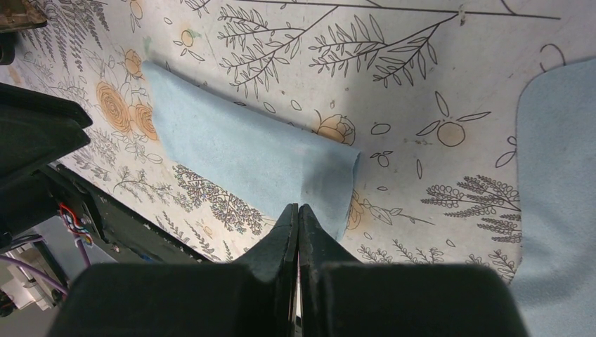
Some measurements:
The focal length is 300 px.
The point at (48, 50) appears at a camera distance of 24 cm.
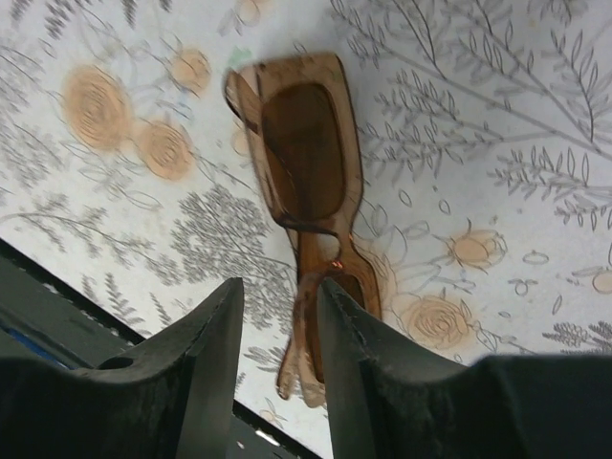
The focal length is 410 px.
The point at (588, 314) appears at a camera distance of 17 cm.
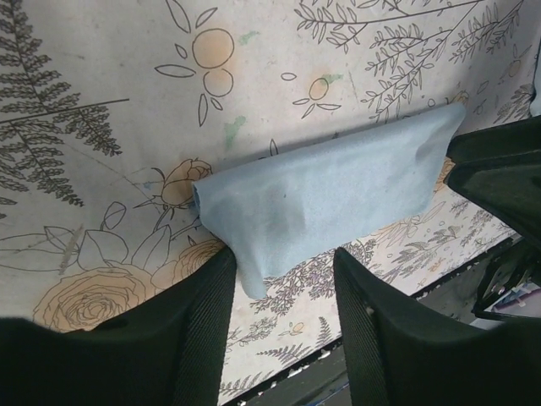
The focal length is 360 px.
The point at (165, 54) appears at a camera distance of 10 cm.
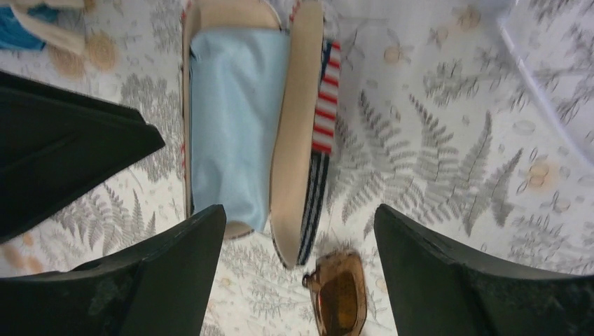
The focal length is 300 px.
The point at (412, 281) appears at a camera distance of 10 cm.
